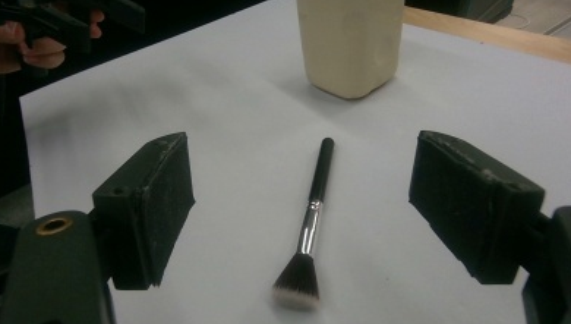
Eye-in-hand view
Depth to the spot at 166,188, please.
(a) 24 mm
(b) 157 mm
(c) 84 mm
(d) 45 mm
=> c
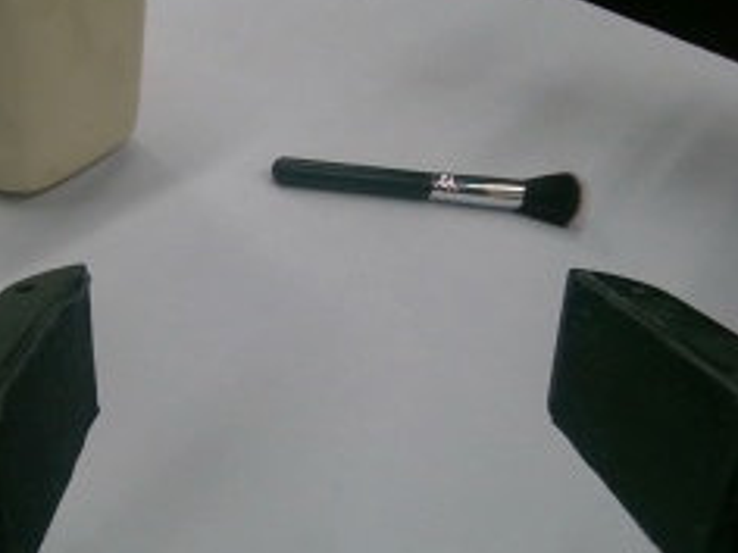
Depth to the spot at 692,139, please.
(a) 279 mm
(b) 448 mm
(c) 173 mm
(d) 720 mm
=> b
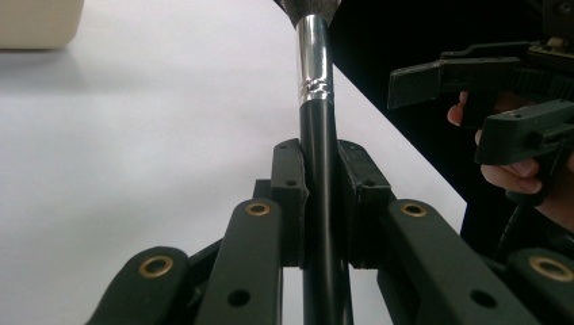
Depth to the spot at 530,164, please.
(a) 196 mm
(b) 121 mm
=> a
